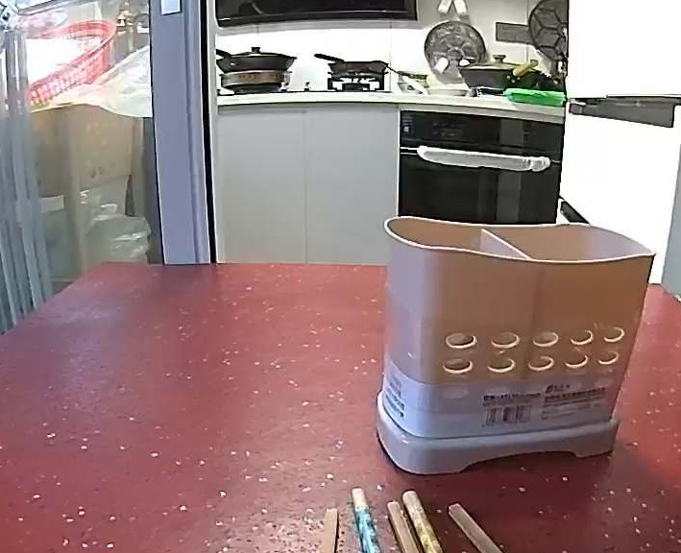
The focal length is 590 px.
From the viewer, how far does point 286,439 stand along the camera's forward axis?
357 mm

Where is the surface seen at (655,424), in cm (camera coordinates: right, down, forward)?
(22.9, 9.6, 37.5)

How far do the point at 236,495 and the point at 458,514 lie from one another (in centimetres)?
12.1

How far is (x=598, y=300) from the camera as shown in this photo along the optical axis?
299 millimetres

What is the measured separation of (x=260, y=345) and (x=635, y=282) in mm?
312

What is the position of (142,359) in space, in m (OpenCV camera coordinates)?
(-0.167, 0.066, 0.476)

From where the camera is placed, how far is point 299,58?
234.5 cm

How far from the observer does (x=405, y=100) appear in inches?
79.62

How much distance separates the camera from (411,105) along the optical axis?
2.029 meters

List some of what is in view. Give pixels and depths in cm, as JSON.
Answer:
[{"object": "two-compartment utensil holder", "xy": [514, 347], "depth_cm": 30.3}, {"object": "red speckled table", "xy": [125, 452], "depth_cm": 34.0}]

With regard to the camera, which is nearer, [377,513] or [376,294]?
[377,513]

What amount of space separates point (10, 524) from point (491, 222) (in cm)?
199.0

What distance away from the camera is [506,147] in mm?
2013

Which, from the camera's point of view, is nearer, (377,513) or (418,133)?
(377,513)

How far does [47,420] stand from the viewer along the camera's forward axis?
1.245 feet

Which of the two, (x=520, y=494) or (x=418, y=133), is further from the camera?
(x=418, y=133)

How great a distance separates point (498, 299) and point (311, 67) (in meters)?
2.212

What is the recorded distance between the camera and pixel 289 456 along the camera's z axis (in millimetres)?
338
